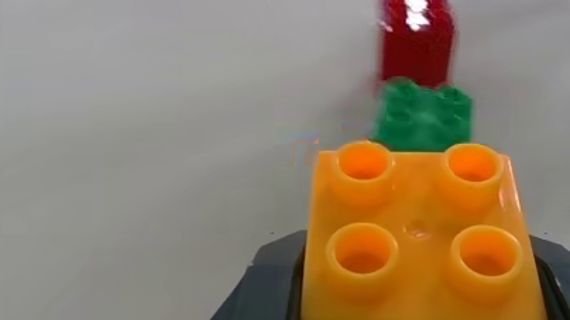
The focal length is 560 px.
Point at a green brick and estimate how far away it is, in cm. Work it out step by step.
Position in the image: (422, 120)
Opposite edges: (380, 111), (470, 126)
Apparent span = √((470 − 380)² + (126 − 111)²) = 91 px
Actual span ≈ 3.5 cm
Distance from the camera = focal length × actual span / apparent span = 560 × 3.5 / 91 = 21.5 cm
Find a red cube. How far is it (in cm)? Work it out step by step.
Position in the image: (415, 20)
Opposite edges: (380, 38), (453, 38)
Apparent span = 453 − 380 = 73 px
Actual span ≈ 3.0 cm
Distance from the camera = focal length × actual span / apparent span = 560 × 3.0 / 73 = 23.0 cm
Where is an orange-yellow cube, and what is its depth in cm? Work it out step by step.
Position in the image: (425, 313)
Opposite edges: (304, 283), (538, 286)
Apparent span = √((538 − 304)² + (286 − 283)²) = 234 px
Actual span ≈ 3.2 cm
Distance from the camera = focal length × actual span / apparent span = 560 × 3.2 / 234 = 7.7 cm
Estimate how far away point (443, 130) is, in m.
0.205
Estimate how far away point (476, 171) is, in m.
0.088
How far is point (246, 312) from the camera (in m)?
0.070
